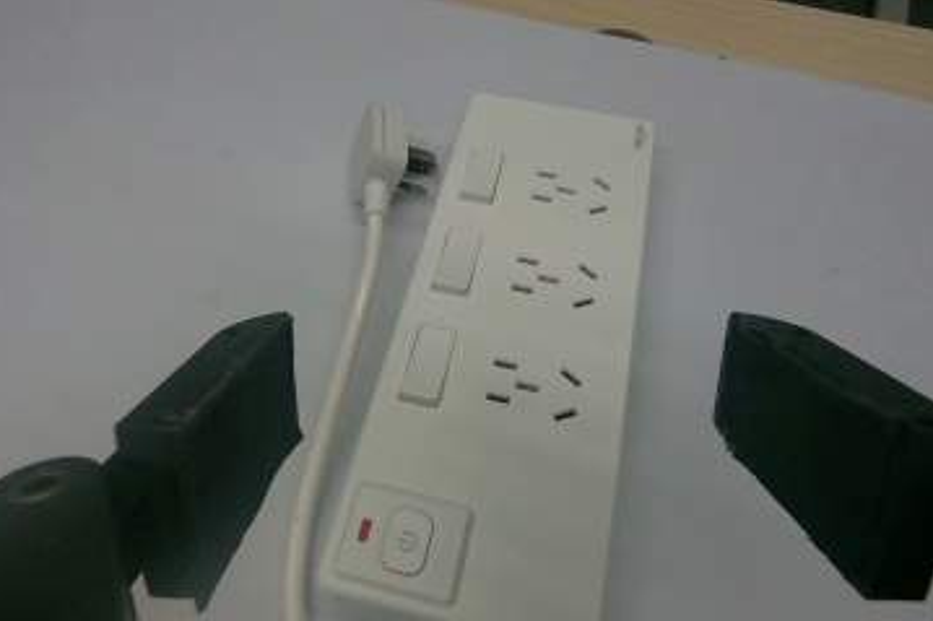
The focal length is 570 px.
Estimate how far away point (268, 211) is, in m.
0.263
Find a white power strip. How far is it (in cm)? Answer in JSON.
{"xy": [471, 533], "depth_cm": 17.5}
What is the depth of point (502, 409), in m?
0.192
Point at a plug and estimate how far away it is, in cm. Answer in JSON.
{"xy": [383, 157], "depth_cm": 23.4}
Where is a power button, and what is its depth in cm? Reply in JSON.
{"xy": [411, 523], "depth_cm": 17.4}
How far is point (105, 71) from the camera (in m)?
0.309
